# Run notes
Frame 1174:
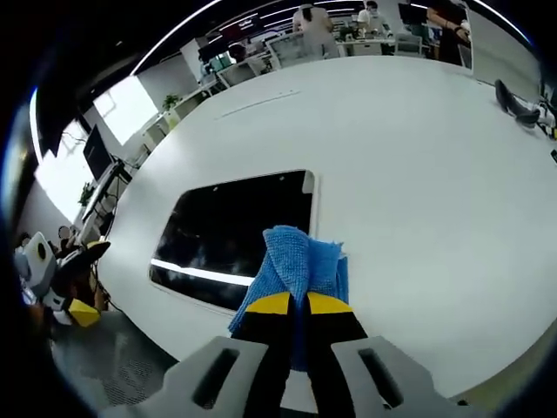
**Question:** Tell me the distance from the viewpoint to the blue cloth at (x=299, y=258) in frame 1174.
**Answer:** about 0.115 m

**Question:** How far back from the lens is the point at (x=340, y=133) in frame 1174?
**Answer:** about 0.245 m

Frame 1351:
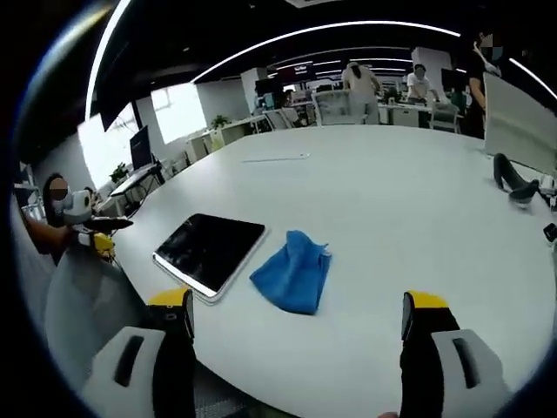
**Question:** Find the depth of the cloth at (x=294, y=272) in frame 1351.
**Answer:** about 0.215 m

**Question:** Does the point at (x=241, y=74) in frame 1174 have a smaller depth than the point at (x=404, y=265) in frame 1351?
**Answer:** no

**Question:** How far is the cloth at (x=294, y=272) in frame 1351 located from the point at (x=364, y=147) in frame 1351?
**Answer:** about 0.551 m

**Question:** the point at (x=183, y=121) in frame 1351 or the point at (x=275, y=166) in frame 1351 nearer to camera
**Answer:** the point at (x=275, y=166) in frame 1351

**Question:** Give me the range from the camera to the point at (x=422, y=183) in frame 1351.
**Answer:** about 0.340 m

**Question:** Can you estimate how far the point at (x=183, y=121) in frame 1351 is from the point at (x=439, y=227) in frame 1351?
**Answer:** about 5.565 m

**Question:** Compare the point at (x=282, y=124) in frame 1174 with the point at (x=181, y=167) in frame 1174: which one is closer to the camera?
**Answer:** the point at (x=282, y=124) in frame 1174

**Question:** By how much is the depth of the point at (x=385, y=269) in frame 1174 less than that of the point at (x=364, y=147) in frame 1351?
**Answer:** 0.464 m

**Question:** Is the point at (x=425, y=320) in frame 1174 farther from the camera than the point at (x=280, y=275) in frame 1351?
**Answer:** no

